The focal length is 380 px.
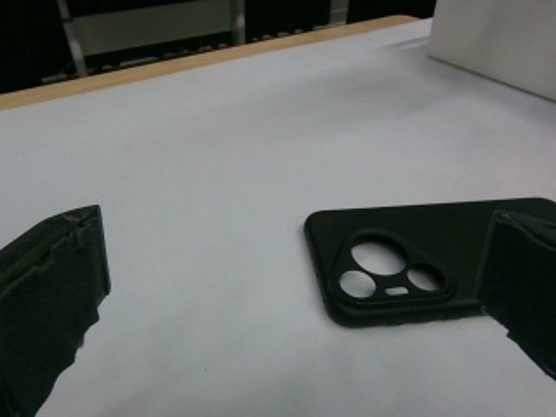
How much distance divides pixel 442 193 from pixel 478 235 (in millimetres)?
52

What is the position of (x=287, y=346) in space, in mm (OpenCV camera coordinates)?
(4, 63, 172)

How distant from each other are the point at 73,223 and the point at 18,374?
3.0 centimetres

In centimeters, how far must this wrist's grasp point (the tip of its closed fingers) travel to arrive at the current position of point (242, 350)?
8.2

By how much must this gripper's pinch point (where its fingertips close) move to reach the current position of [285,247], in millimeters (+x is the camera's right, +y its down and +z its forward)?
(1, 15, 106)

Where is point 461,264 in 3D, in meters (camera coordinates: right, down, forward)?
(0.096, 0.030, 0.202)

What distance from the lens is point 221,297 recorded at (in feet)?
0.62

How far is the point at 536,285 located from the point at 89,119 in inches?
13.78

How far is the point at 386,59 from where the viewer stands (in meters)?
0.47

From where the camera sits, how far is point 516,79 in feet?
1.31

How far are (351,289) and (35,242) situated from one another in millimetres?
159

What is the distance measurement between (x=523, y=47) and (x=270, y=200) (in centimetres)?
31.9

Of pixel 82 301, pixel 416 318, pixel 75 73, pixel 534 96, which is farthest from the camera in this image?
pixel 75 73

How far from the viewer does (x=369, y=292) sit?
0.20m

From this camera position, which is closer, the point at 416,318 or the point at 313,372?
the point at 313,372

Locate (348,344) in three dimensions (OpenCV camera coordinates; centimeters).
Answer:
(3.2, 6.2, 17.4)

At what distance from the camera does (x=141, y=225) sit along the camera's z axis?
228 mm

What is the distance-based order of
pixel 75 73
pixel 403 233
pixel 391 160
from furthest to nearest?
pixel 75 73 → pixel 391 160 → pixel 403 233

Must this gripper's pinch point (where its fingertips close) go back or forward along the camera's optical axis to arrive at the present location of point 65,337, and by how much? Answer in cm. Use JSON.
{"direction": "back", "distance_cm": 4.3}

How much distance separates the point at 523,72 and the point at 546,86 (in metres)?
0.03

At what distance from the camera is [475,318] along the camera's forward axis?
18.9 cm

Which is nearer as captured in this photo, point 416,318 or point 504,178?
point 416,318

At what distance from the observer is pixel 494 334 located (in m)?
0.18

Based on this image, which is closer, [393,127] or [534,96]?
[393,127]

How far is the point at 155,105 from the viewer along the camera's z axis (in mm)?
356

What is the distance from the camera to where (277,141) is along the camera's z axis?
0.31 m

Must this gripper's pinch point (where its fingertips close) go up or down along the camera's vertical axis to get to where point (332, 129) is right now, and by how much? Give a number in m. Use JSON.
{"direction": "up", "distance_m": 0.076}
